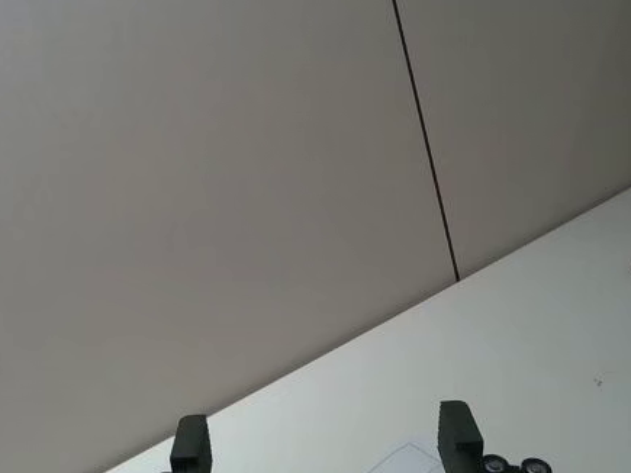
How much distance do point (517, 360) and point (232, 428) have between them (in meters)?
0.225

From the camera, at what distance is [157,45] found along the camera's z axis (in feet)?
1.352

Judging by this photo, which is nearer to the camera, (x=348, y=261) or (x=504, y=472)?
(x=504, y=472)

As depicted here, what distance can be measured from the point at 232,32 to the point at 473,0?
257mm

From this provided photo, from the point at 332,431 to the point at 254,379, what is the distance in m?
0.102

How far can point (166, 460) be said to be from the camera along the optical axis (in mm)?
422

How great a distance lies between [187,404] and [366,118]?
288mm

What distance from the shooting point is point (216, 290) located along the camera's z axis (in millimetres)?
460

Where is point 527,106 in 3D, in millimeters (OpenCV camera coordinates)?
(224, -138, 613)

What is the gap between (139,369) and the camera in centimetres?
43.4

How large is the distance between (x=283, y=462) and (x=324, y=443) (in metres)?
0.031

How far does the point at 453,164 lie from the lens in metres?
0.571

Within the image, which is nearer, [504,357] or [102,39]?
[102,39]

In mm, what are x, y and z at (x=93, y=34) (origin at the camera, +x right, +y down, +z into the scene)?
(-154, -141, 389)

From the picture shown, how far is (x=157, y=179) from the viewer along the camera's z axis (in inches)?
16.70

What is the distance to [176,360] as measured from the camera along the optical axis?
1.471 feet

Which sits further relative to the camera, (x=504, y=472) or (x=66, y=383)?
(x=66, y=383)

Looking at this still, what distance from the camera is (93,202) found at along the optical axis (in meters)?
0.403

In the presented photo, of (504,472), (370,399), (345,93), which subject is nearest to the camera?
(504,472)

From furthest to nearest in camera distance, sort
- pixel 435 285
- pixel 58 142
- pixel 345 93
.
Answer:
pixel 435 285 → pixel 345 93 → pixel 58 142

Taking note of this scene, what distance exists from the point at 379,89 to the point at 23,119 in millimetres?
294

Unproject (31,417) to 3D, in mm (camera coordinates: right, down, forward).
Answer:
(-202, 128, 396)

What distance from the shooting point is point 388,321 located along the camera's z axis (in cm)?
54.3
